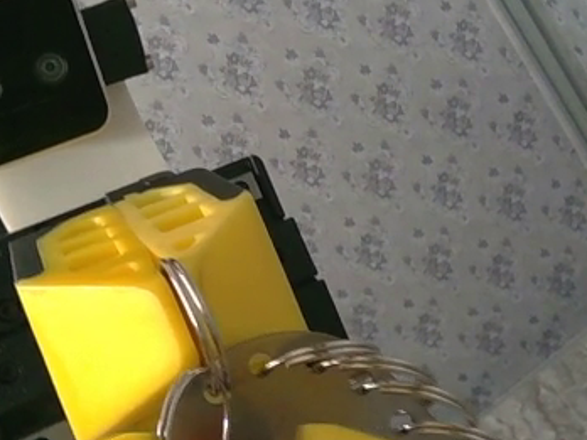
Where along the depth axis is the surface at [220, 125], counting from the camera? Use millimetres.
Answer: The surface at [220, 125] has a depth from the camera of 718 millimetres.
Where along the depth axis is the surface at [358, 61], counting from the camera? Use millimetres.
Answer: The surface at [358, 61] has a depth from the camera of 745 millimetres.
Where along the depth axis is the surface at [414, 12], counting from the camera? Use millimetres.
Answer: The surface at [414, 12] has a depth from the camera of 750 millimetres.
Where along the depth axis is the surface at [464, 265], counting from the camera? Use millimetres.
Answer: The surface at [464, 265] has a depth from the camera of 830 millimetres.
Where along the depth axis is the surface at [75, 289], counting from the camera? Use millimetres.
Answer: The surface at [75, 289] has a depth from the camera of 111 millimetres.
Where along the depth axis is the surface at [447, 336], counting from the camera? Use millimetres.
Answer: The surface at [447, 336] has a depth from the camera of 845 millimetres.
